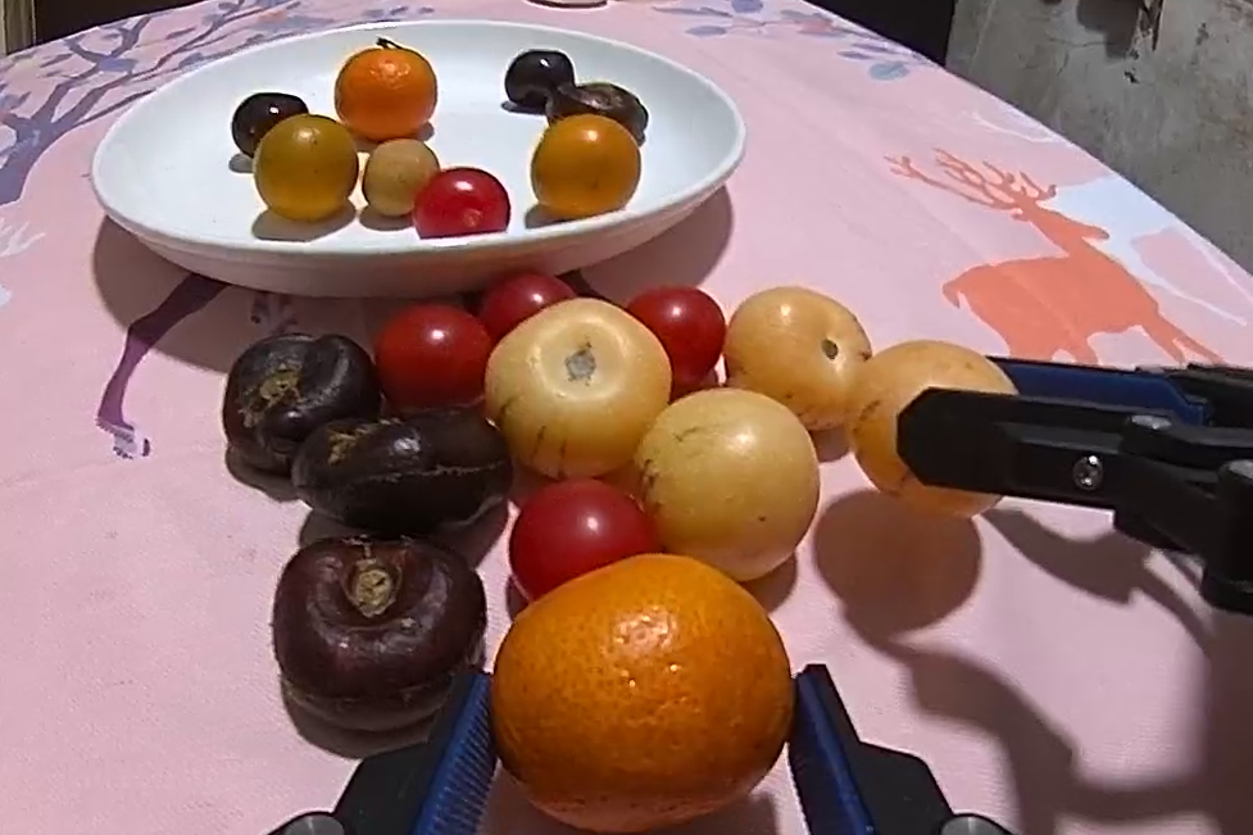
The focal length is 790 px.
[request] How wide does the orange at pixel <640, 680> measure?
[reply] 4 cm.
[request] Estimate the true distance between the dark fruit at pixel <377, 622> and the white plate at pixel <171, 177>.
[reply] 24 cm.
[request] So how far away from us is the white plate in this picture?
[reply] 26 cm.
